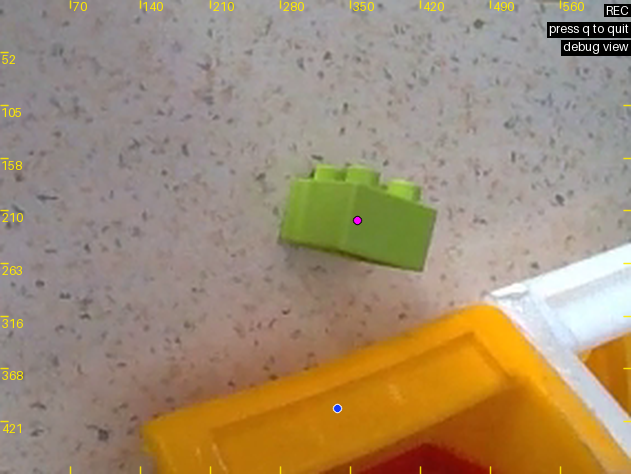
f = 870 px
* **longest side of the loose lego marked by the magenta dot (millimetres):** 43
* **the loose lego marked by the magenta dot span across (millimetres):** 26
